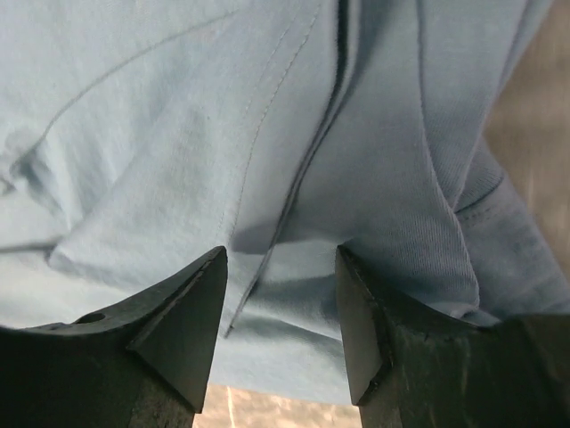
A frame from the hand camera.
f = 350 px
Input: How far back from the lens is the spot at x=348, y=218?
A. 12 inches B. 5 inches C. 25 inches D. 2 inches
Output: B. 5 inches
Input: Which of the spot at x=323, y=310 and the spot at x=411, y=217 is at the greater distance from the camera?
A. the spot at x=411, y=217 B. the spot at x=323, y=310
Output: B. the spot at x=323, y=310
Input: Camera-to-spot at x=65, y=102 range?
A. 6 inches B. 2 inches C. 3 inches
Output: A. 6 inches
Input: Is the gap between the camera and the spot at x=525, y=208 smaller than 2 inches?
A. No B. Yes
Output: A. No
Input: Give me the range from the camera to the spot at x=107, y=191.
A. 15 inches B. 7 inches C. 22 inches D. 10 inches
Output: B. 7 inches
